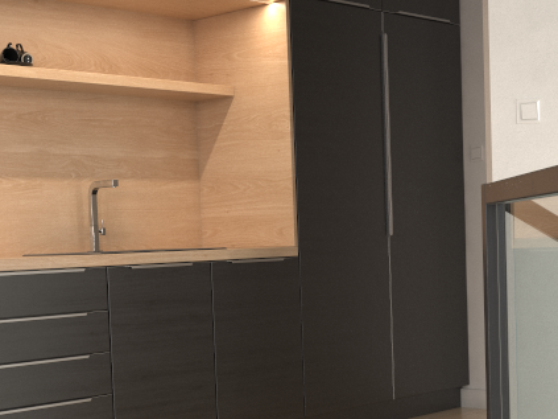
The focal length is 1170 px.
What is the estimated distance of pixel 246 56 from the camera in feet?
17.0

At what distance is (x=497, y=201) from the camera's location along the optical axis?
8.75ft

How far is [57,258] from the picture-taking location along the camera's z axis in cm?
414

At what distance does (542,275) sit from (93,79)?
2.77m

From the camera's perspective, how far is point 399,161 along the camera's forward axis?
216 inches

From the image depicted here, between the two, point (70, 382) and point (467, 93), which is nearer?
point (70, 382)

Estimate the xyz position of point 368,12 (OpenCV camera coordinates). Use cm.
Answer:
(41, -88, 537)

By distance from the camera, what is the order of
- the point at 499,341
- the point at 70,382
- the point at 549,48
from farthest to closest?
the point at 70,382
the point at 549,48
the point at 499,341

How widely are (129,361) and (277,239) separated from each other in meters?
1.00

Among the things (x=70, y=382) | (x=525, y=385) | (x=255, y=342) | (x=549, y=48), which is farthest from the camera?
(x=255, y=342)

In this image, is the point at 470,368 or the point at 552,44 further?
the point at 470,368

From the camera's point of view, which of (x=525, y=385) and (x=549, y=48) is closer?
(x=525, y=385)

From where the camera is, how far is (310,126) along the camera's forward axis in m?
5.07

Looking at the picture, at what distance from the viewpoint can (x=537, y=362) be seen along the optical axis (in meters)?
2.38

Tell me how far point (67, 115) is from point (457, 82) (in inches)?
78.0

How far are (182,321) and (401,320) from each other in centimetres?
133

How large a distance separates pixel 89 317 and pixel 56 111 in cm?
104

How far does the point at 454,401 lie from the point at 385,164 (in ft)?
4.23

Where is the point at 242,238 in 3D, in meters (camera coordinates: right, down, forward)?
(-0.16, 0.13, 5.20)

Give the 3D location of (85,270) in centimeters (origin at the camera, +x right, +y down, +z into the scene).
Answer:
(-69, 22, 422)

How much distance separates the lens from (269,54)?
5.07 meters

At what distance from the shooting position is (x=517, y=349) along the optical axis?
102 inches

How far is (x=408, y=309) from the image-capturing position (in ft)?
18.0
